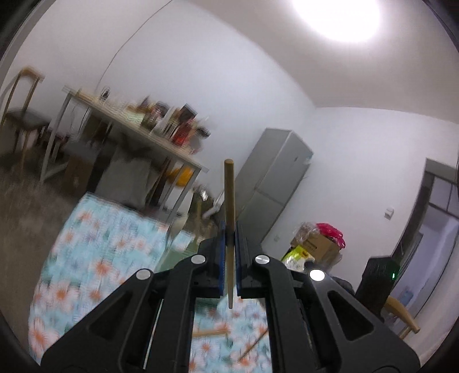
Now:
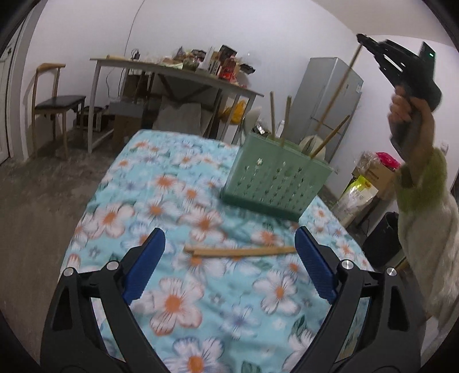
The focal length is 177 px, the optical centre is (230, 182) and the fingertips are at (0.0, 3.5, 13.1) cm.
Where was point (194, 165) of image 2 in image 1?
[127, 252]
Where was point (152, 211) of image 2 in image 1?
[93, 295]
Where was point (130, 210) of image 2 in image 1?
[77, 292]
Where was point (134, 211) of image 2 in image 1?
[79, 292]
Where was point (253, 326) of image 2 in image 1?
out of view
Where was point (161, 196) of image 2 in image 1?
[99, 283]
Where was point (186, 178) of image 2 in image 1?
[120, 265]
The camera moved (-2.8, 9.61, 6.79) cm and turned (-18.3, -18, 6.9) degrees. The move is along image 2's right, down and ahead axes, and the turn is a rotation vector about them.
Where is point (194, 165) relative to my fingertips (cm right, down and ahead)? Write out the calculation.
In image 1: (127, 252)
Lens distortion: too large to triangulate
Depth: about 37.8 cm
Right of the camera: about -8.0 cm
Down from the camera: about -3.6 cm
From the fingertips = (right, down, depth) - fingertips = (-8.0, -3.6, 37.8) - (0.0, 3.5, 13.1) = (-8.0, -7.1, 24.7) cm
Between the fingers? no
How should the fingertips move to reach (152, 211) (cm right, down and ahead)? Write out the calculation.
In image 1: (93, 295)
Lens distortion: too large to triangulate
Depth: about 22.5 cm
Right of the camera: about -10.8 cm
Down from the camera: about 4.0 cm
From the fingertips = (right, down, depth) - fingertips = (-10.8, 4.0, 22.5) - (0.0, 3.5, 13.1) = (-10.8, 0.5, 9.4) cm
Between the fingers? no
